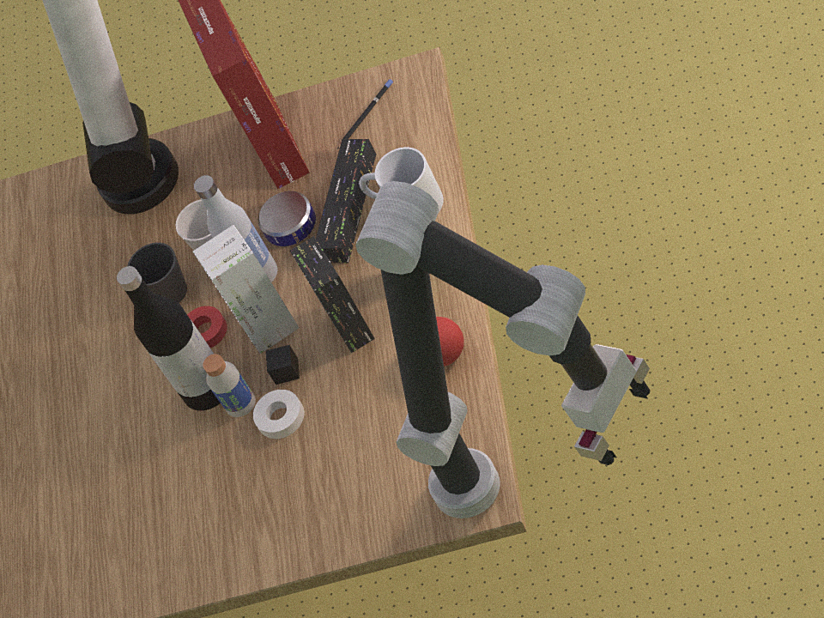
Prompt: Point (527,346) nearer to the lens than the pencil at (367,110)?
(a) Yes
(b) No
Response: (a)

Prompt: Point (396,281) nearer to the lens than the bottle at (228,386)?
(a) No
(b) Yes
Response: (b)

Prompt: Point (558,332) nearer to the lens than point (442,570)?
(a) Yes
(b) No
Response: (a)

Prompt: What's the camera depth reading for point (91,214)?
(a) 2.46 metres
(b) 3.67 metres
Response: (b)

Prompt: distance from camera to point (382,491)?
(a) 6.14 metres
(b) 0.88 metres
(c) 1.69 metres
(d) 3.22 metres
Response: (d)

Prompt: Quick check: how far is the pencil at (367,110) from the bottle at (228,386)?
(a) 1.09 metres
(b) 2.14 metres
(c) 0.56 metres
Response: (c)

